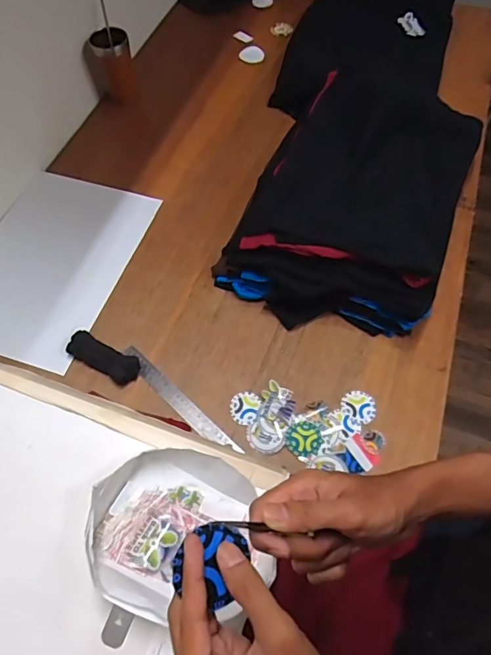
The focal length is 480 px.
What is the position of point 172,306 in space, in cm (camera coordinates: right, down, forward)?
(-13.2, -3.9, 86.0)

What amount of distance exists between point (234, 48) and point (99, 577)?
124.4cm

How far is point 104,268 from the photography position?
1.08 m

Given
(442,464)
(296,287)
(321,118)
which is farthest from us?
(321,118)

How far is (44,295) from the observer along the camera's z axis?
1.07 metres

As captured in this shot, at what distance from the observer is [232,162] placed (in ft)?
3.42

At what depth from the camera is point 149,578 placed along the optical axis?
0.49 metres

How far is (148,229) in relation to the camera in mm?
983

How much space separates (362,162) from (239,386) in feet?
1.69

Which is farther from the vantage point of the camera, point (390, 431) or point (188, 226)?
point (188, 226)

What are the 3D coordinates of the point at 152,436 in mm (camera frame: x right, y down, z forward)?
(-114, 133, 583)

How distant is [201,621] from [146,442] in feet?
0.99

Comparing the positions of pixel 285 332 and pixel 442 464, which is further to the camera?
pixel 285 332

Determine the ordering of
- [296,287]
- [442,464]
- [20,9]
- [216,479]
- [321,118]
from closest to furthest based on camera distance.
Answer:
[442,464] < [216,479] < [296,287] < [20,9] < [321,118]

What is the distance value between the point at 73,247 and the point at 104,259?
6.8 cm

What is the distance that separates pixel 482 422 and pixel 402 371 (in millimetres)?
955

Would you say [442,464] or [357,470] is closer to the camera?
[442,464]

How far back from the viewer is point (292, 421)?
29.82 inches

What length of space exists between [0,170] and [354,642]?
1071mm

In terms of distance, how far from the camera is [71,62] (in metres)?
1.04

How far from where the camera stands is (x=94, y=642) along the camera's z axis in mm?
479

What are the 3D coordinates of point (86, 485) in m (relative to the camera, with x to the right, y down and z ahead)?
(-0.183, 0.183, 0.549)

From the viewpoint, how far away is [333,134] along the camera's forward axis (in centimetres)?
115.7
